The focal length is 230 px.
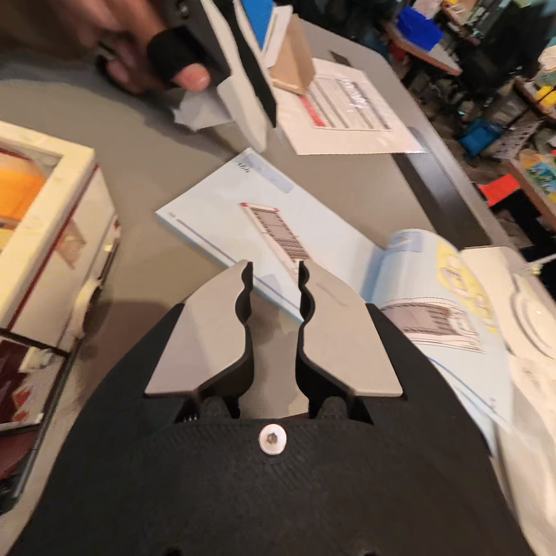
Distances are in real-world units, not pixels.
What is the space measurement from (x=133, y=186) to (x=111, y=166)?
0.02 m

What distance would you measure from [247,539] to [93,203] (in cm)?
13.8

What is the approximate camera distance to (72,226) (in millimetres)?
100

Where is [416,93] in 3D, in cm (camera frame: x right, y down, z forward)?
(200.3, -265.8, 336.5)

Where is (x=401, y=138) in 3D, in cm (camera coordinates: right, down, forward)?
(21.1, -23.7, 39.8)

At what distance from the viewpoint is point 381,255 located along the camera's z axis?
0.25 meters

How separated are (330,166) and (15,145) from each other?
26.9 centimetres

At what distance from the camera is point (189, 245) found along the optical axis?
17.5cm

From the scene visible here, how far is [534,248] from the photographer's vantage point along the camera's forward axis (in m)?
1.22

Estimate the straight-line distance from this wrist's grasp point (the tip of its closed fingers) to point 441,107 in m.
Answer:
4.81

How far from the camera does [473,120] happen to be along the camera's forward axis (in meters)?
3.07

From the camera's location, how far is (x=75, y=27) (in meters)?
0.17

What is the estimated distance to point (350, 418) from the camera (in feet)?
0.22

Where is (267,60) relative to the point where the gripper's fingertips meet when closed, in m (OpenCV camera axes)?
(-0.013, -0.273, 0.157)

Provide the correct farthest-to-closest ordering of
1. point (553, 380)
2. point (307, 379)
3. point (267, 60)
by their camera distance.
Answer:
1. point (267, 60)
2. point (553, 380)
3. point (307, 379)

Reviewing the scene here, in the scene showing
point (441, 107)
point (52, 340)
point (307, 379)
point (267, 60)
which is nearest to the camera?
point (307, 379)

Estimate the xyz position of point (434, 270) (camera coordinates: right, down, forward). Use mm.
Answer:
(128, -6, 191)

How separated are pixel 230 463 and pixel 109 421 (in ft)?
0.11

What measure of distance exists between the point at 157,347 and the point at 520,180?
169.0 cm

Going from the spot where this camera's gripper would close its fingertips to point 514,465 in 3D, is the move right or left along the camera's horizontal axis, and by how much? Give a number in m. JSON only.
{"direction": "right", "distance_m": 0.179}

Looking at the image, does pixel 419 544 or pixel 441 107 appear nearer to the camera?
pixel 419 544

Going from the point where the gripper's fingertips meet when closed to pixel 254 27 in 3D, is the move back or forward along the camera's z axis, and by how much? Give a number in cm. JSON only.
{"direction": "forward", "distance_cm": 11.3}

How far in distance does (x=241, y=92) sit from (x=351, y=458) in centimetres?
21.2

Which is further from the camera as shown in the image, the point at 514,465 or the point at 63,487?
the point at 514,465

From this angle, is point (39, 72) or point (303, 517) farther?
point (39, 72)

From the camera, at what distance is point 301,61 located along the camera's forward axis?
0.35m

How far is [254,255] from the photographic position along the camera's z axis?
0.19 m
